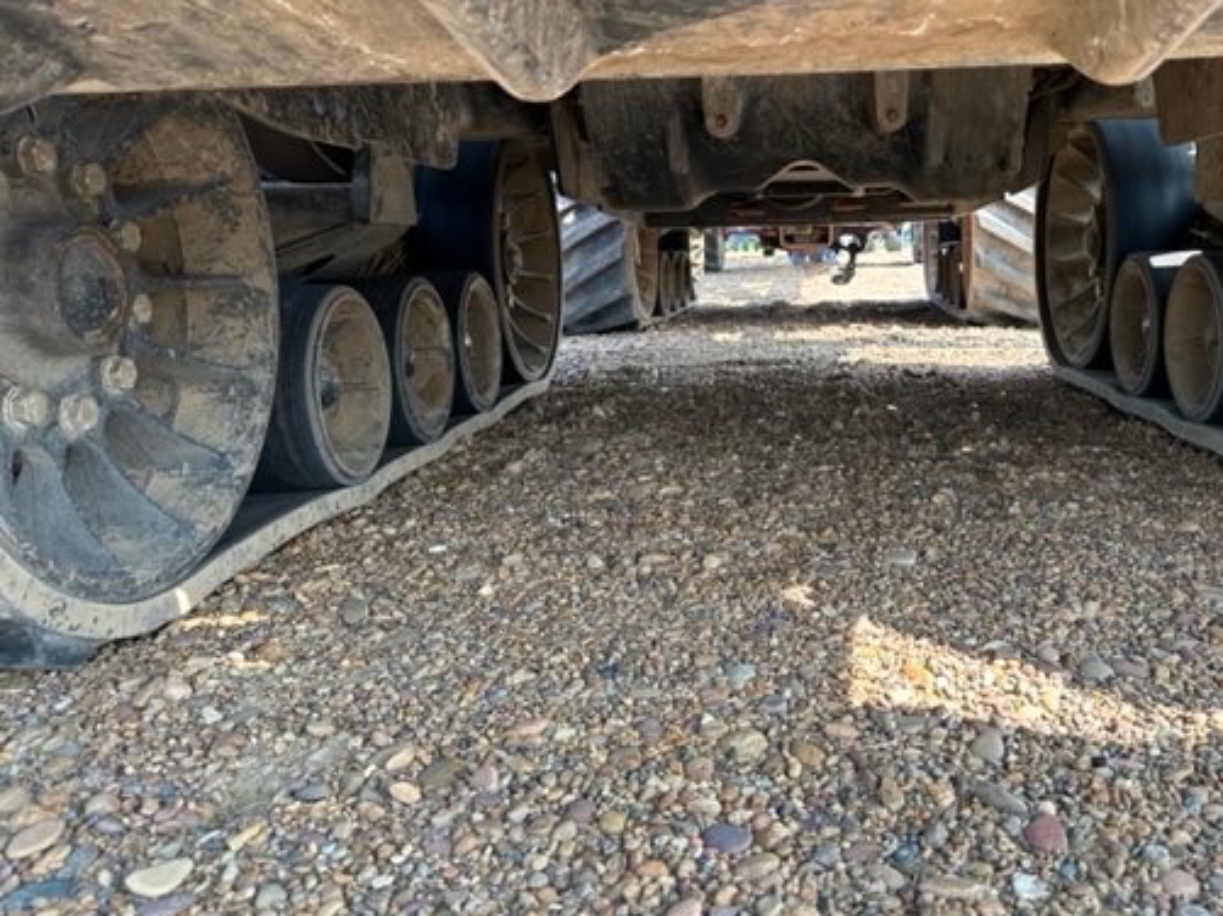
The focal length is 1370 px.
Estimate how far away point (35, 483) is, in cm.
217.4
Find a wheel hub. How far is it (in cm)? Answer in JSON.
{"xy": [93, 288], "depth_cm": 223.9}
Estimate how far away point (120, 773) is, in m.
1.916
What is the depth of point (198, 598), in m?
2.277
